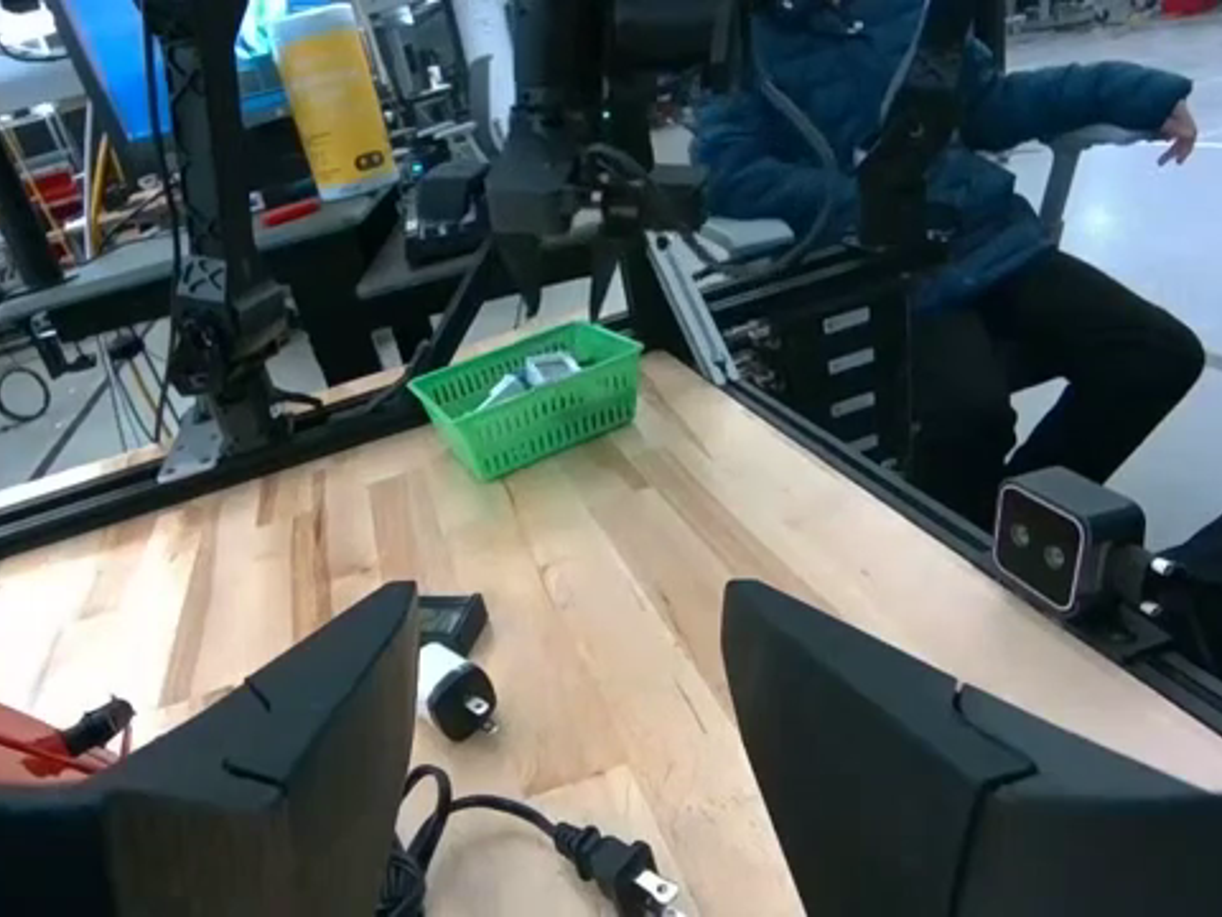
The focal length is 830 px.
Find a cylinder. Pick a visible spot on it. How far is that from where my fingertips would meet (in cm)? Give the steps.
Where the fingertips would meet: pixel (578, 610), depth ≈ 11.0 cm
Cylinder: pixel (322, 59), depth ≈ 96.2 cm
Forward = object depth - fingertip depth = 96.2 - 11.0 = 85.2 cm
Right of the fingertips ≈ -22.1 cm
Down from the fingertips ≈ -49.6 cm
Straight-line distance = sqrt(forward^2 + right^2 + down^2) = sqrt(85.2^2 + (-22.1)^2 + (-49.6)^2) = 101.0 cm
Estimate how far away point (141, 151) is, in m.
0.836
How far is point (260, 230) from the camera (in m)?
0.973
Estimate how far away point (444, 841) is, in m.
0.316
